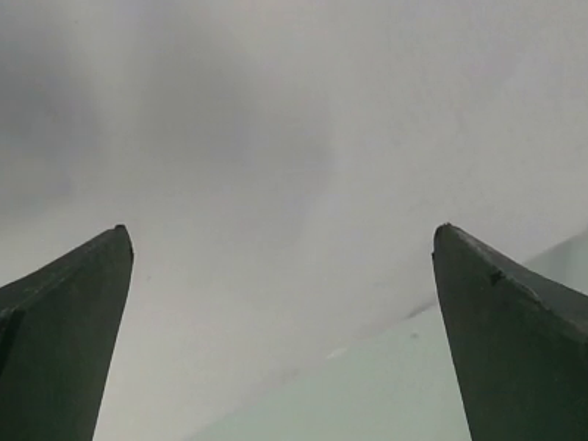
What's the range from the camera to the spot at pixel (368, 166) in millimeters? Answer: Around 232 mm
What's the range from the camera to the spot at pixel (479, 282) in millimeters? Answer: Around 118 mm
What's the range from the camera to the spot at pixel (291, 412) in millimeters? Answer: Around 247 mm
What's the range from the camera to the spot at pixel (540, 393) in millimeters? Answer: Around 92 mm
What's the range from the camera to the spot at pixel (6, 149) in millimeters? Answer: Around 154 mm
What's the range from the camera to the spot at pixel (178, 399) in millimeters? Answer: Around 211 mm
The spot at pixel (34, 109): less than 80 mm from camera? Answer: Nope
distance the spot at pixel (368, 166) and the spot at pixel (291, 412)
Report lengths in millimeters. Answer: Around 107 mm
